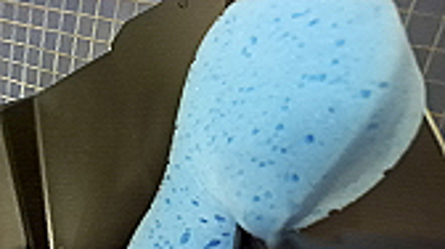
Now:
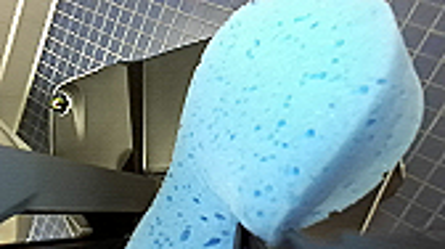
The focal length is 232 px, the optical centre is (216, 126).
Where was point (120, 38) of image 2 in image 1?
[34, 64]
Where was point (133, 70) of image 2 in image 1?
[14, 115]
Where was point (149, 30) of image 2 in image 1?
[67, 47]
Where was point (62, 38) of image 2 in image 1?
out of view
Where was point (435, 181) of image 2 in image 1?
out of view
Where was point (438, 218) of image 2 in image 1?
out of view
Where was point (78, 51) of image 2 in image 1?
out of view
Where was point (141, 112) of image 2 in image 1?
[39, 177]
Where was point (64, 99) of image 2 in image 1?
out of view
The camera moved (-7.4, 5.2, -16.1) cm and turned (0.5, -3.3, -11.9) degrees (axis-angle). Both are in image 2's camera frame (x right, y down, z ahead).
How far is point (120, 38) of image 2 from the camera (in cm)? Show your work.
Match in image 1: (34, 64)
Lens distortion: small
With the camera's turn undone = (34, 64) rotated by (-0.5, 3.3, 11.9) degrees = (71, 35)
Shift in x = 71 - 120 = -49 px
Pixels from centre = 71 - 216 = -145 px
Depth = (focal length * move right - pixels from centre * move ahead) / shift = (232 * (-7.4) - (-145) * (-16.1)) / (-49) = (-1716.8 - 2334.5) / (-49) = -4051.3 / (-49) = 82.7 cm
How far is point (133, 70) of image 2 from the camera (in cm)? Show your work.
Match in image 1: (14, 115)
Lens distortion: small
With the camera's turn undone = (14, 115) rotated by (-0.5, 3.3, 11.9) degrees = (42, 79)
Shift in x = 42 - 133 = -91 px
Pixels from centre = 42 - 216 = -174 px
Depth = (focal length * move right - pixels from centre * move ahead) / shift = (232 * (-7.4) - (-174) * (-16.1)) / (-91) = (-1716.8 - 2801.4) / (-91) = -4518.2 / (-91) = 49.7 cm
